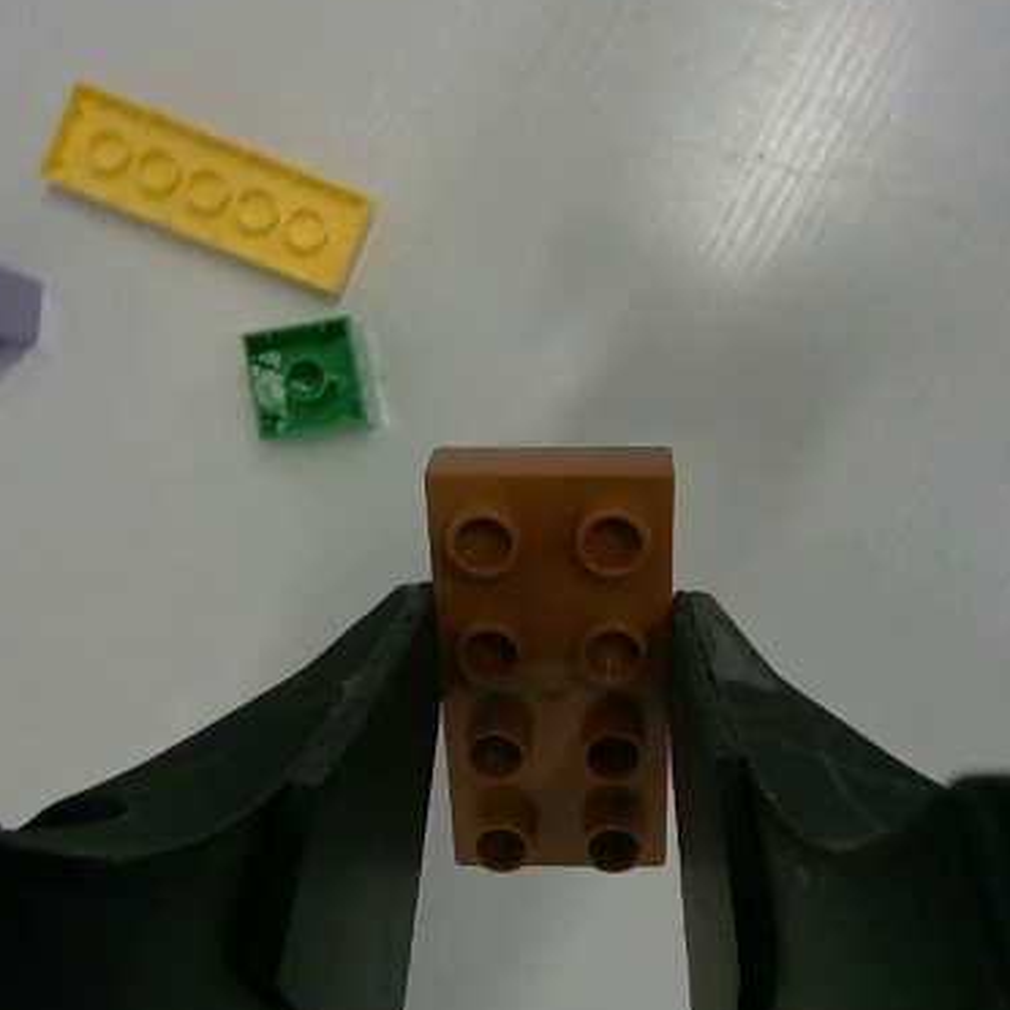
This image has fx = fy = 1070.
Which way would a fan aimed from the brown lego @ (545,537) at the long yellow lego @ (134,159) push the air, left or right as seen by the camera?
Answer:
left
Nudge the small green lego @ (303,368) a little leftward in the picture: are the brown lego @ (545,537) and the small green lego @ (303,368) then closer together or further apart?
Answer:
further apart
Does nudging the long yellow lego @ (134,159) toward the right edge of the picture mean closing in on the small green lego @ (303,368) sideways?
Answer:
yes
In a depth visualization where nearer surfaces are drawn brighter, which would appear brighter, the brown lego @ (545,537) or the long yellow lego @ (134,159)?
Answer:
the brown lego
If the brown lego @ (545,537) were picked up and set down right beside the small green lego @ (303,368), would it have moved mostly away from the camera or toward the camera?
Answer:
away from the camera
